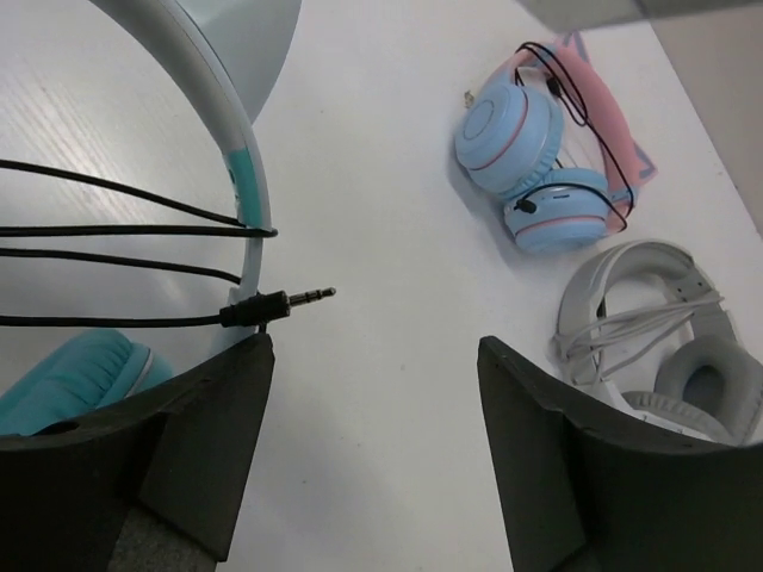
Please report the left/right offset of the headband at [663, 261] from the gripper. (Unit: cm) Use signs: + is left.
-26.0

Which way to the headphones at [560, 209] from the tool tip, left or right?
right

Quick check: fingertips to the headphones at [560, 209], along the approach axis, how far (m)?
0.176

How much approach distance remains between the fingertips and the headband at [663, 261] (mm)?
217

